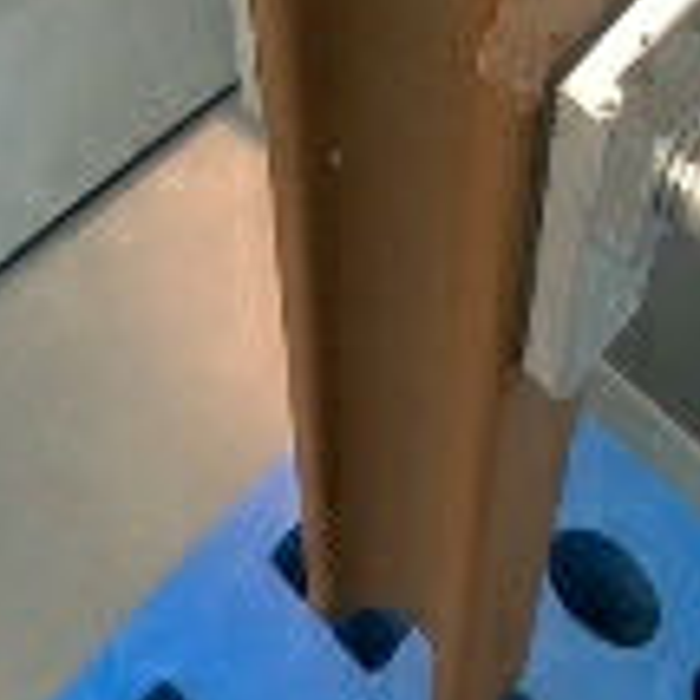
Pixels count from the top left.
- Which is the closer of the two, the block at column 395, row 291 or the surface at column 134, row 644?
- The block at column 395, row 291
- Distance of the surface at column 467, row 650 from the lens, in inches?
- 7.3 in
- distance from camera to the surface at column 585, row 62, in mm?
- 109 mm
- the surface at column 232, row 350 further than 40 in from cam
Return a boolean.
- False
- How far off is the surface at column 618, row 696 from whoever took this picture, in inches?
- 13.7 in
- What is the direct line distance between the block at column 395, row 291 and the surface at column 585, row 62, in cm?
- 5.9 cm
